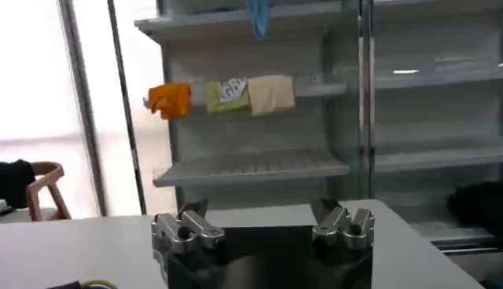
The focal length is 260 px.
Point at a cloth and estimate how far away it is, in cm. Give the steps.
Pixel: (269, 89)
Opposite edges: (250, 97), (292, 91)
Span in the image = √((292 − 250)² + (97 − 91)²) = 42 px
Actual span ≈ 18.2 cm
Depth = focal length × actual span / span in the image = 260 × 18.2 / 42 = 112.7 cm
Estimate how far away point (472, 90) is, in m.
1.442
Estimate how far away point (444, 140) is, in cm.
147.9
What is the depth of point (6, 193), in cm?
160.9
